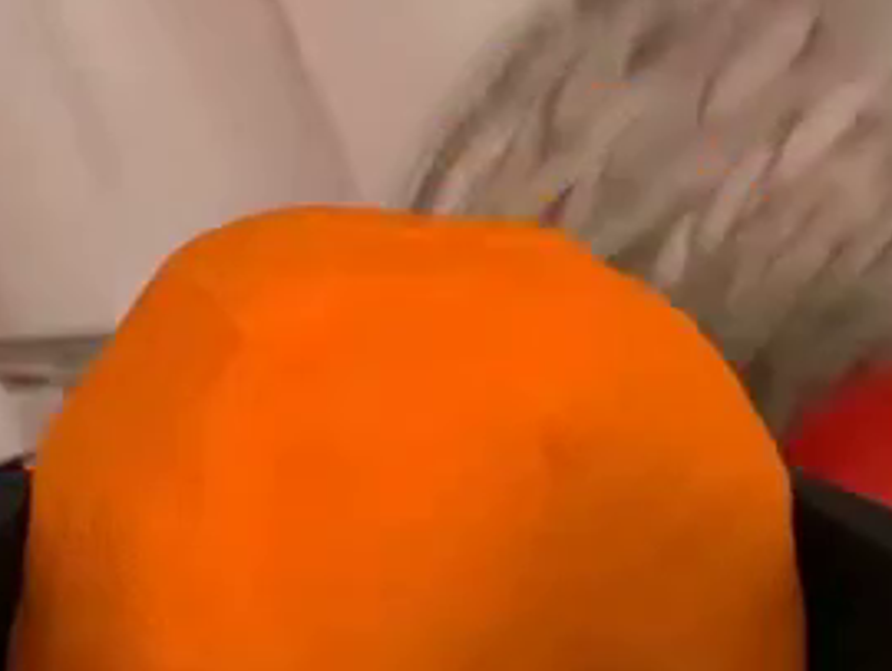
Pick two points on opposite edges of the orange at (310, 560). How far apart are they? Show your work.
Real span ~ 6.5 cm
Edge pixels: (28, 560), (794, 560)
Apparent span = 794 - 28 = 766 px
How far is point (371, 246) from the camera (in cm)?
9.5
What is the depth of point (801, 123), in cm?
28.2
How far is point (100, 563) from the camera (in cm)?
8.1
